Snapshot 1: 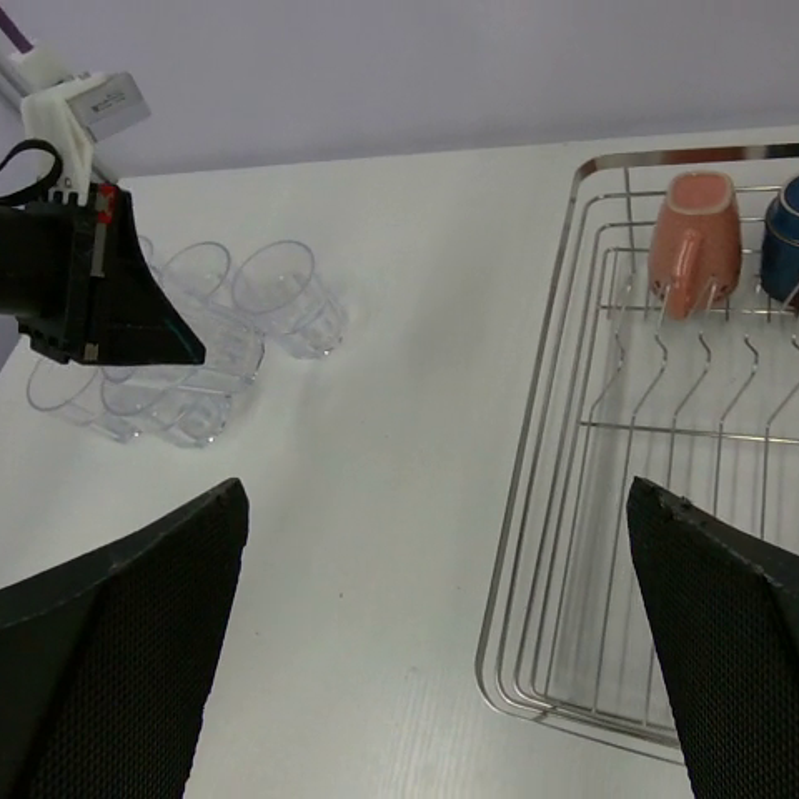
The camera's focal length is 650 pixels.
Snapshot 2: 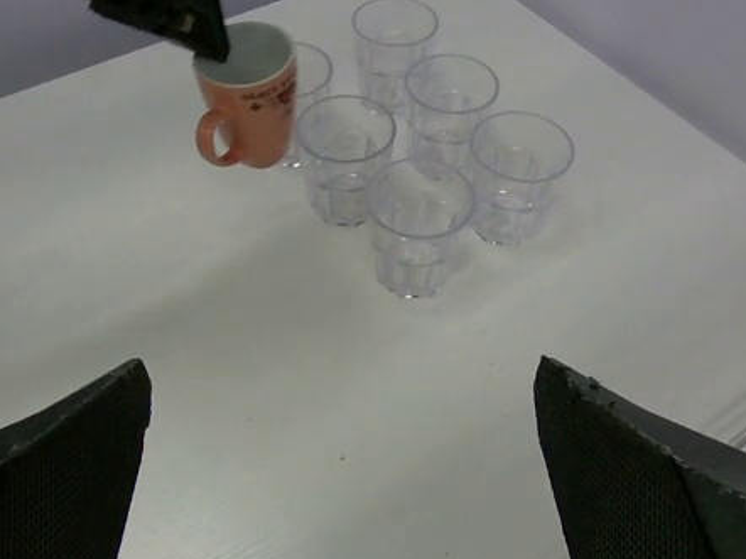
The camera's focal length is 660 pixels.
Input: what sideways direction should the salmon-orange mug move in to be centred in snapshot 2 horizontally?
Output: Right.
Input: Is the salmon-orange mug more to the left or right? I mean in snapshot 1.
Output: Right.
